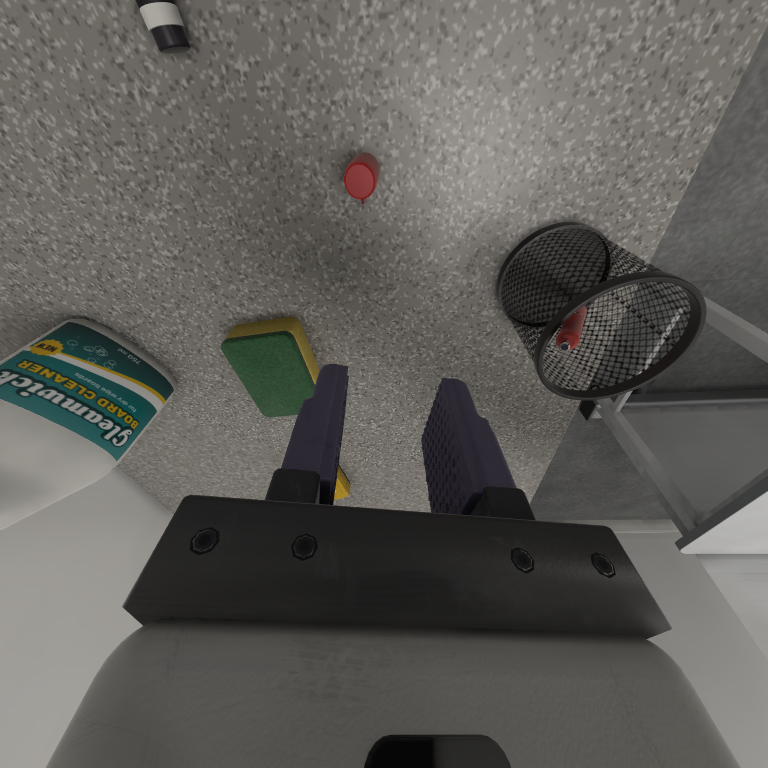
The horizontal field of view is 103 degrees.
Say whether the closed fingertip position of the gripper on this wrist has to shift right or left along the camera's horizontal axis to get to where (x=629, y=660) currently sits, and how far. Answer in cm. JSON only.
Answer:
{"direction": "right", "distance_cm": 3.9}

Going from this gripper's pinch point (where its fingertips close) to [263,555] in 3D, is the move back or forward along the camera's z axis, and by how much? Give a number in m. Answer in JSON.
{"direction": "back", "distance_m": 0.077}

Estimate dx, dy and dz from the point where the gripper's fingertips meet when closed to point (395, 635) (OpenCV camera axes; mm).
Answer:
(0, 31, -82)

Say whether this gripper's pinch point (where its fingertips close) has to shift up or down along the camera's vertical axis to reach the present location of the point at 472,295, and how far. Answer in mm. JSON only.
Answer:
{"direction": "up", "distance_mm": 84}

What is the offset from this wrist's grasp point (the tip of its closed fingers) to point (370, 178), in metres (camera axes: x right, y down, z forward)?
(-0.009, -0.120, 0.032)

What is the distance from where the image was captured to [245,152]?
193 millimetres

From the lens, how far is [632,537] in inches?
93.16

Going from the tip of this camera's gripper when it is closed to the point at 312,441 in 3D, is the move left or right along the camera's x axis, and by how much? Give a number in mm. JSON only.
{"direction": "left", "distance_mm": 22}

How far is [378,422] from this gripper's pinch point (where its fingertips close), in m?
0.234

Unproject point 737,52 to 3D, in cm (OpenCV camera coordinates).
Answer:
(18.6, -17.5, 15.9)

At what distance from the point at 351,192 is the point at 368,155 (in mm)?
36

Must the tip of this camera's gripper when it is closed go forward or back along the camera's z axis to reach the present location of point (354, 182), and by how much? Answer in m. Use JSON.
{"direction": "forward", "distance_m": 0.033}

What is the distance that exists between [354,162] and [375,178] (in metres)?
0.013

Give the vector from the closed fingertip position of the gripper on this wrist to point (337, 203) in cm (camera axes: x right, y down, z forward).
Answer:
(-3.4, -13.5, 7.9)

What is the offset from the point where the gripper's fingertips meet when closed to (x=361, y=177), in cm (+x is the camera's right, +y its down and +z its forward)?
(-1.4, -12.1, 3.2)

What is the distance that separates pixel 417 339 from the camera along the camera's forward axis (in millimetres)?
283

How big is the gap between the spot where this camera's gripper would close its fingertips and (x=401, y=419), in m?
0.230

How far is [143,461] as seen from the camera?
1.416 feet

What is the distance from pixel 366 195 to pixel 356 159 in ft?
0.059

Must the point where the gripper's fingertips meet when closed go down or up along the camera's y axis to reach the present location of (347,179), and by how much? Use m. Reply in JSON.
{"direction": "up", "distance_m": 0.120}
